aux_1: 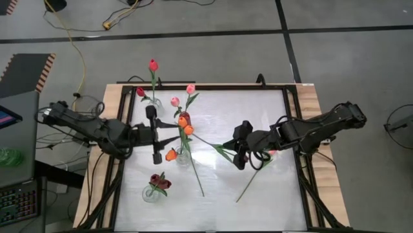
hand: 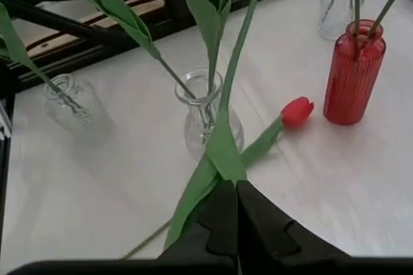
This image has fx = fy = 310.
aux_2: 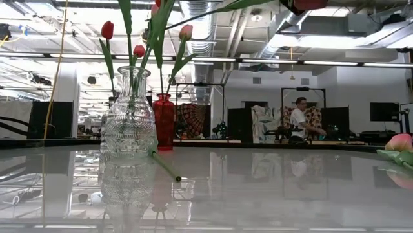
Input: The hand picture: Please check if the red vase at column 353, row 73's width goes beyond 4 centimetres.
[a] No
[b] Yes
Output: [b]
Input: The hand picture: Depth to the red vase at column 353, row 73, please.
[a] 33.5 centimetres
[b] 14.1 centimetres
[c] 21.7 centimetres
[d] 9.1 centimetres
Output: [a]
